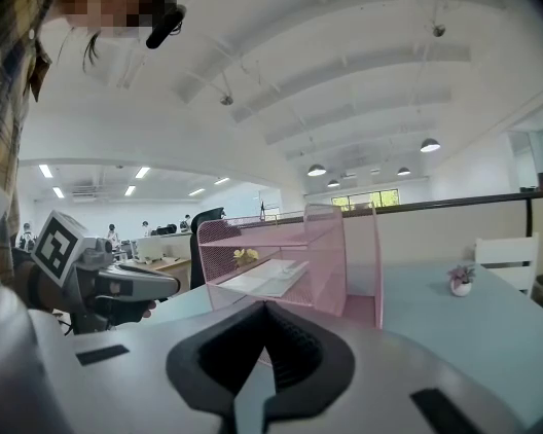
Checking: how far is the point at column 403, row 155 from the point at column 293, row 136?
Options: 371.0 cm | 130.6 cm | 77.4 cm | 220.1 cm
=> 371.0 cm
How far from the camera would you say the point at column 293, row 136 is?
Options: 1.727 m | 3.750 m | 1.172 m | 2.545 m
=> 3.750 m
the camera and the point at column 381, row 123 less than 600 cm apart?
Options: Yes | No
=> Yes
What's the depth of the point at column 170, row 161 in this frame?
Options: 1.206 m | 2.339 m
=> 2.339 m
